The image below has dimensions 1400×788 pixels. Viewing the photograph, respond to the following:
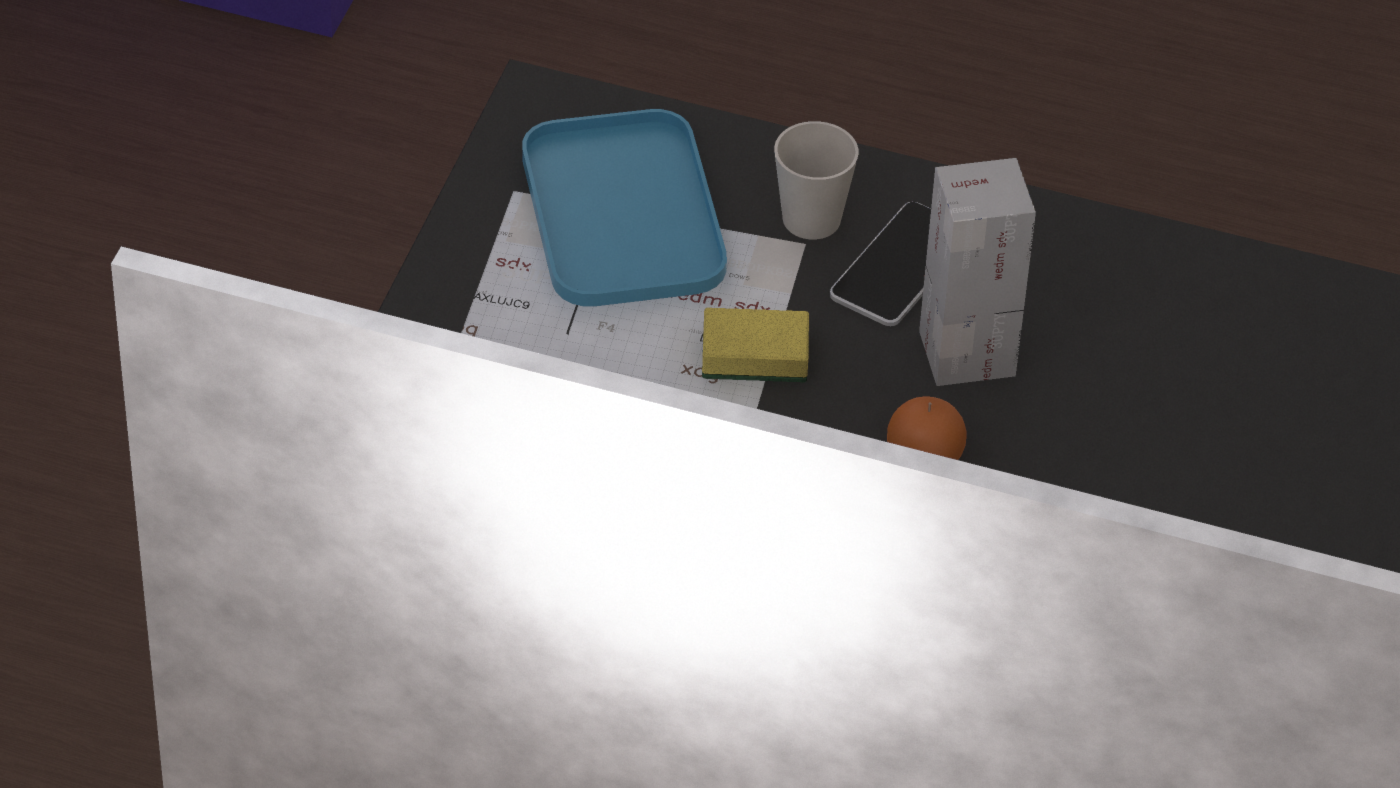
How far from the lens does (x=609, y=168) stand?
4.21m

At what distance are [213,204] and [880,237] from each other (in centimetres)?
118.1

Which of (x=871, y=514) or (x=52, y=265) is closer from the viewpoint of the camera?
(x=871, y=514)

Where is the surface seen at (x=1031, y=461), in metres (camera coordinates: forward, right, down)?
(3.969, 0.307, 0.062)

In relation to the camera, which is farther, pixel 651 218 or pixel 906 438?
pixel 651 218

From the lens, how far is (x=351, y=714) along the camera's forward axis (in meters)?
3.65

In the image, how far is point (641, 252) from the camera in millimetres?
4134

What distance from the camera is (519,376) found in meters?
3.27

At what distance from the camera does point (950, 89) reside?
5.24m

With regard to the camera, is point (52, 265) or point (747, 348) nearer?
point (747, 348)

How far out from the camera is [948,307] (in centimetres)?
395.2

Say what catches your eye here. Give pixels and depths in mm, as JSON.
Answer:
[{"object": "tray", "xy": [623, 208], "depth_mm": 4174}, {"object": "cup", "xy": [814, 177], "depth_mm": 4084}]

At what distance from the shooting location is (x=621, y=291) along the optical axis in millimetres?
4079

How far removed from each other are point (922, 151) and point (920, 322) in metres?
1.12

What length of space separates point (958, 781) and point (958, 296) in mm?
632

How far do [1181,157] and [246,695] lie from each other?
185.7cm

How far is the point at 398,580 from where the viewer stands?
11.482 feet

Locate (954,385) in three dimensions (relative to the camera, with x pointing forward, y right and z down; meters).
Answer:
(4.032, 0.239, -0.008)
